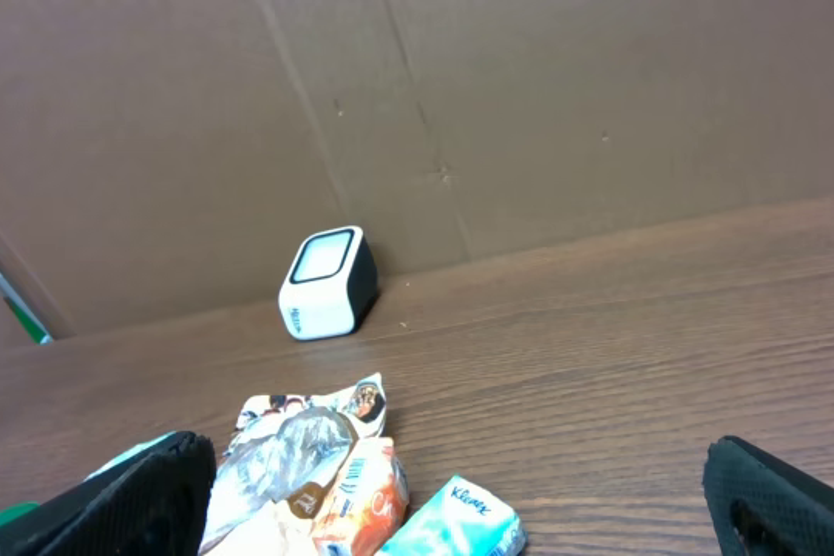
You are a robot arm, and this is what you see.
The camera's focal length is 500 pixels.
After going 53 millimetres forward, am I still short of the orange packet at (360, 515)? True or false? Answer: true
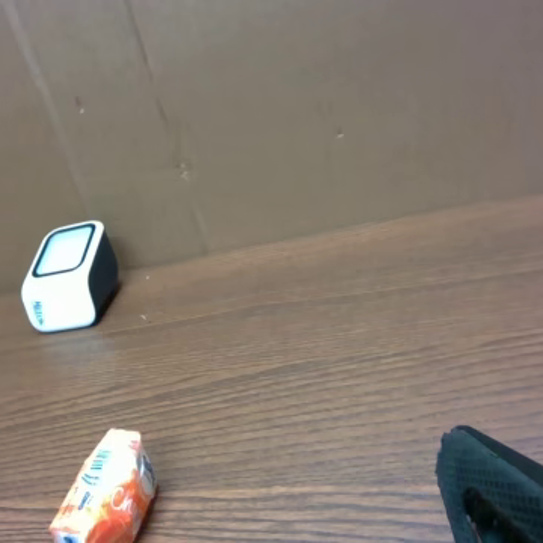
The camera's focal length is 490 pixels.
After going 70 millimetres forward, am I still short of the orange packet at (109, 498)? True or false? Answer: true
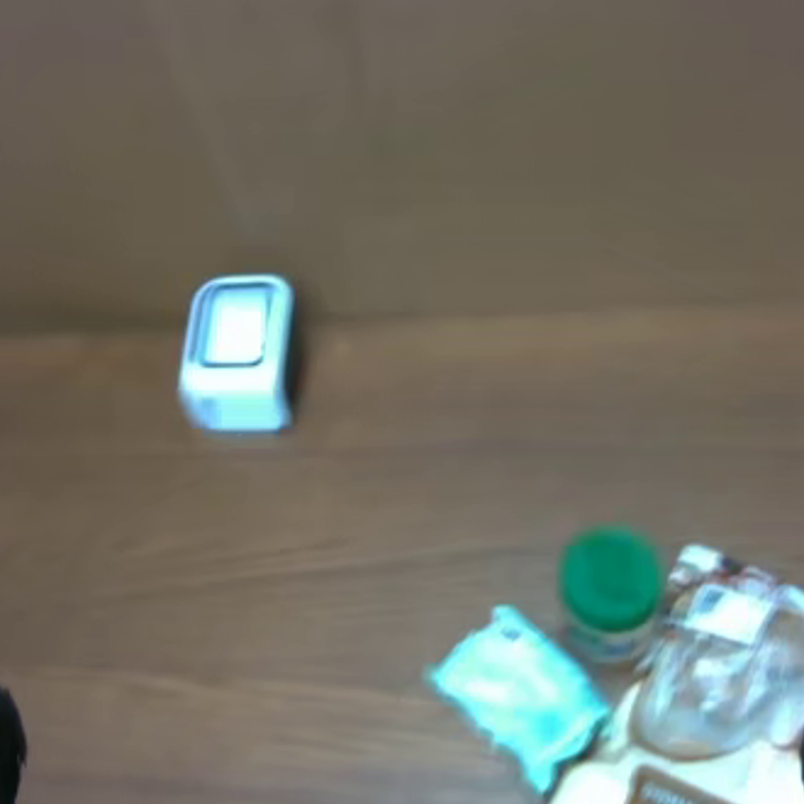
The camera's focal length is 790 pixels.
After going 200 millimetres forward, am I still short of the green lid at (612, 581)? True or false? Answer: true
